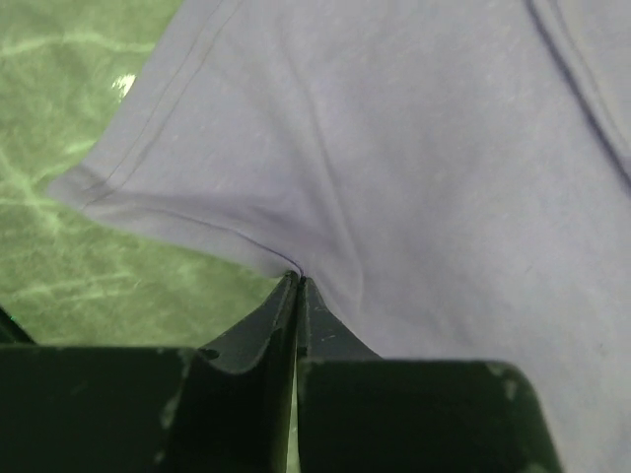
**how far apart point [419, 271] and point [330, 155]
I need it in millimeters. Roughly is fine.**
Approx. 78 millimeters

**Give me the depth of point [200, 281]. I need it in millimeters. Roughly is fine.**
Approx. 198 millimeters

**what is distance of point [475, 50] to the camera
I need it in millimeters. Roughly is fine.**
Approx. 177 millimeters

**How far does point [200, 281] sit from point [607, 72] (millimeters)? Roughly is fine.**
Approx. 226 millimeters

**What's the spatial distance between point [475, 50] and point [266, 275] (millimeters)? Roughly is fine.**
Approx. 147 millimeters

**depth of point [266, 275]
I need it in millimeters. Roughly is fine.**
Approx. 199 millimeters

